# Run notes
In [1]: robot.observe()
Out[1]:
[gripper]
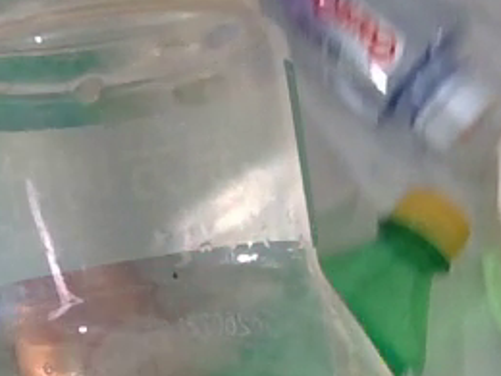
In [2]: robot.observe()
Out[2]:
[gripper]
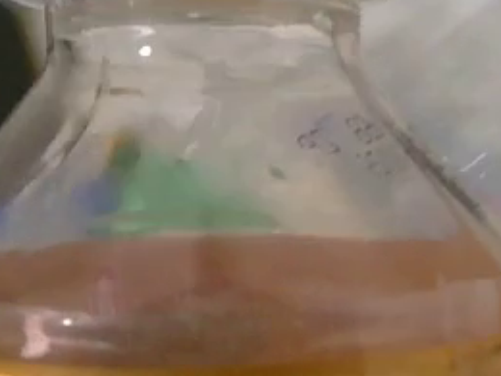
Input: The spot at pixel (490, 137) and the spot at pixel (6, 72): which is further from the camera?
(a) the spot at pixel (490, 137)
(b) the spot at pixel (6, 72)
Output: a
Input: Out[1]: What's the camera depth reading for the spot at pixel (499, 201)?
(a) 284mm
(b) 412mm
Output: a
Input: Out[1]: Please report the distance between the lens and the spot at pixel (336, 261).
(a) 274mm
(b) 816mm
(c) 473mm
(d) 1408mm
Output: a
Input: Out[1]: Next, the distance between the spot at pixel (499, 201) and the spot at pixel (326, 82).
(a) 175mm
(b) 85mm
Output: b
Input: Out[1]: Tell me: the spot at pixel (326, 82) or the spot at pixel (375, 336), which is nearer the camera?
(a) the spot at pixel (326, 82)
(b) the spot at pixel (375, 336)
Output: b
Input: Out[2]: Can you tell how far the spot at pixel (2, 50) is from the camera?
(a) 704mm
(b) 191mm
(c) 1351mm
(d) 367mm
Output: b
